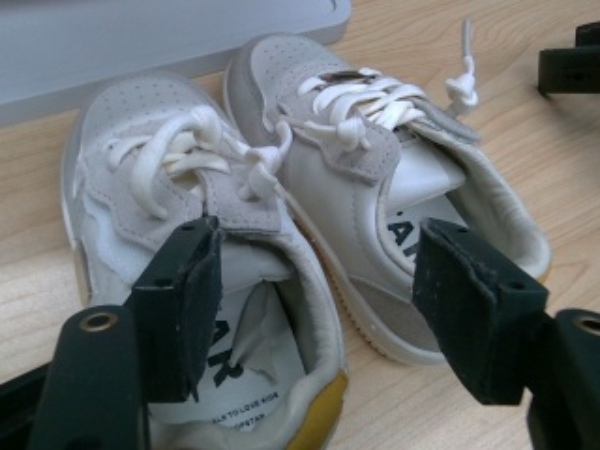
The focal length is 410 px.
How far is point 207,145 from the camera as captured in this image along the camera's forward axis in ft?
0.36

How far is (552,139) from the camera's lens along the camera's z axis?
23.9 cm

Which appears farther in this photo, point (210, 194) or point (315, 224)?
point (315, 224)

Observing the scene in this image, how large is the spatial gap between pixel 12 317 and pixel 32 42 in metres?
0.13

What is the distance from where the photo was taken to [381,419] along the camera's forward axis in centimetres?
15.1

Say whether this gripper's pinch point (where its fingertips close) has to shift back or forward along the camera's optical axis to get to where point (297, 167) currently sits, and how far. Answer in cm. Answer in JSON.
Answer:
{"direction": "forward", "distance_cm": 3.1}

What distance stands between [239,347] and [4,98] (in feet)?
0.49

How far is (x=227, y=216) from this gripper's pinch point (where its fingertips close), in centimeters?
2.8

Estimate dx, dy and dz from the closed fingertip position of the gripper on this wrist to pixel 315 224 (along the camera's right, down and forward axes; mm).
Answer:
(1, -7, 28)

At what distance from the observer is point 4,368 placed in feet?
0.44

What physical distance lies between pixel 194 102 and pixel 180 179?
2.06 inches

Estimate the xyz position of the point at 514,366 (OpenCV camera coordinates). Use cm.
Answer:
(3.7, 2.5, 7.3)

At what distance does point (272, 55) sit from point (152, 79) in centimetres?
5.3

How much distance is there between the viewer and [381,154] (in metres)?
0.13

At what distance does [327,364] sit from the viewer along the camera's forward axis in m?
0.10

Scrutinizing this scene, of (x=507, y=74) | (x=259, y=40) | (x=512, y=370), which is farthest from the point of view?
(x=507, y=74)

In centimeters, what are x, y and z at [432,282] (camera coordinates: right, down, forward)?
(2.9, 1.3, 9.2)

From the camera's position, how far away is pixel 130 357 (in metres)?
0.06

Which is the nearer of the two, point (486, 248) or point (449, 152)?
point (486, 248)

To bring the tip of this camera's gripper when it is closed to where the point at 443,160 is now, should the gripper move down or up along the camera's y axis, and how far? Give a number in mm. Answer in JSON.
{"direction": "up", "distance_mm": 30}

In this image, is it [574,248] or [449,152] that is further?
[574,248]

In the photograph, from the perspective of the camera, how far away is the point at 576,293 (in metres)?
0.20

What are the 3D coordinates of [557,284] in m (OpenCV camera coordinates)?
(0.120, 0.028, 0.195)

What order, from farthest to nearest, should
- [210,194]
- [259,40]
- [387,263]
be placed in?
[259,40] > [387,263] > [210,194]

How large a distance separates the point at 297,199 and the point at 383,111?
0.04 m

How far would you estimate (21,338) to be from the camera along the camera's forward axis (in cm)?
13.8

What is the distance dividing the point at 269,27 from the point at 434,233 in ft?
0.58
